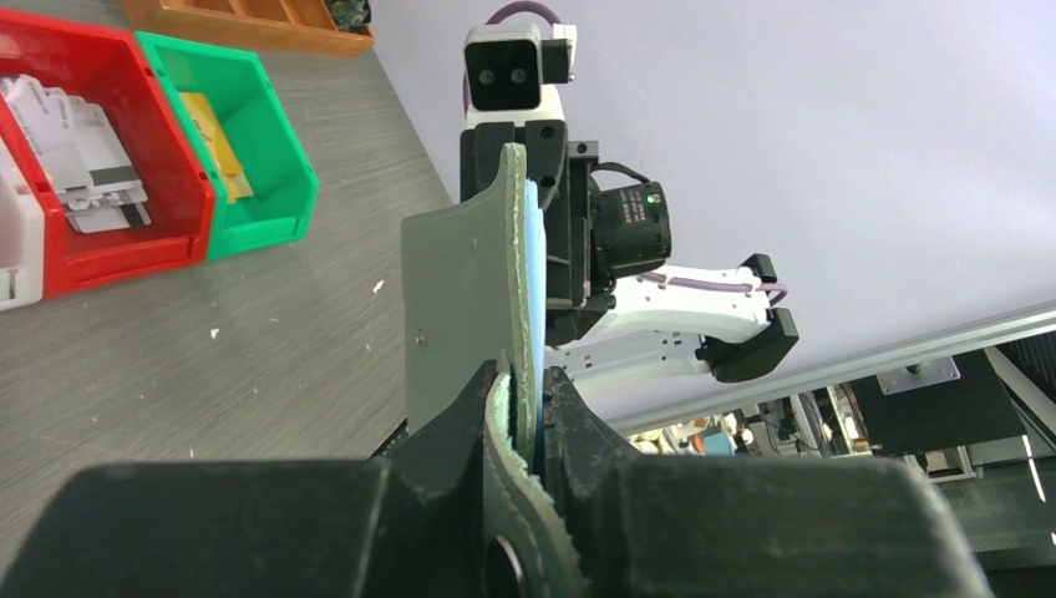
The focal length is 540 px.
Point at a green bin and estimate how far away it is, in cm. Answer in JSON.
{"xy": [268, 163], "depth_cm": 54.2}
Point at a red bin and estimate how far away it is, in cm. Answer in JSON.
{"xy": [174, 187], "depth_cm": 43.2}
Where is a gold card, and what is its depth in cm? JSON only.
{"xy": [218, 132], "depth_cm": 53.3}
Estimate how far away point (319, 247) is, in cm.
62.1
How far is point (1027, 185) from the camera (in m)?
0.712
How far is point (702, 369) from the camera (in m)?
0.571
